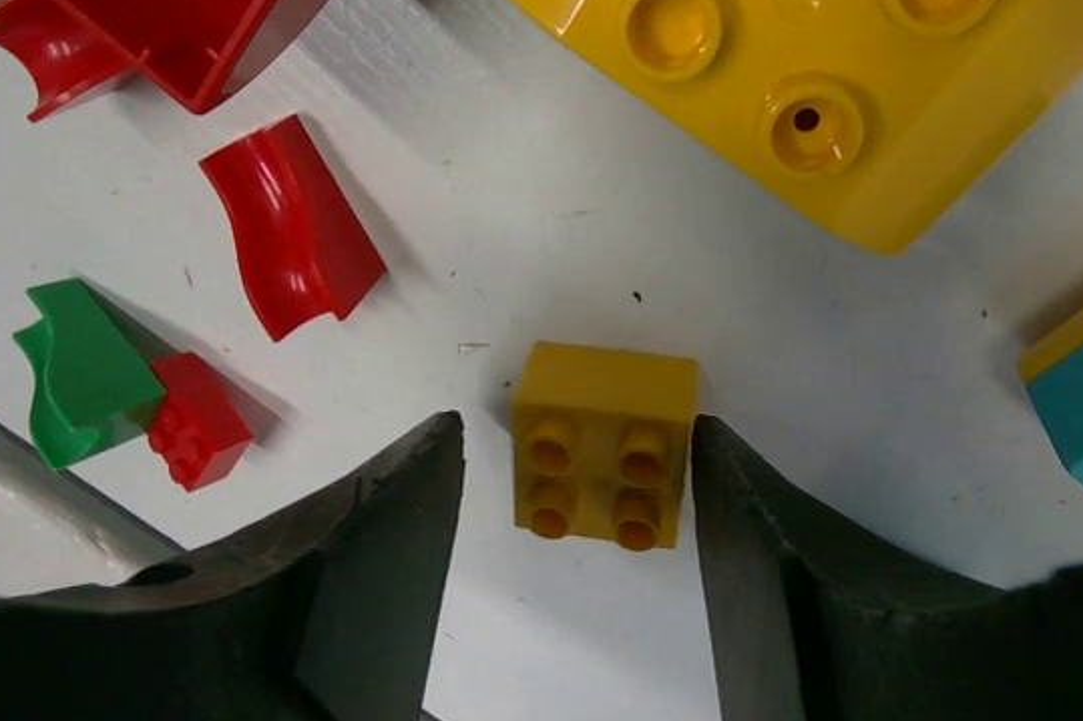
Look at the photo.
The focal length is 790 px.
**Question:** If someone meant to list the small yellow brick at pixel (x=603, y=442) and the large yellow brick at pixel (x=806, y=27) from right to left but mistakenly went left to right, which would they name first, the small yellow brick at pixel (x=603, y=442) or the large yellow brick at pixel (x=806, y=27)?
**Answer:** The small yellow brick

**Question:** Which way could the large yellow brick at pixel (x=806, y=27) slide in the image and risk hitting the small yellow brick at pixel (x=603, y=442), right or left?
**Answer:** Left

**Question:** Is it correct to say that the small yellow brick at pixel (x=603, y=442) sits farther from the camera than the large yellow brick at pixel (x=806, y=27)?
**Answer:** Yes

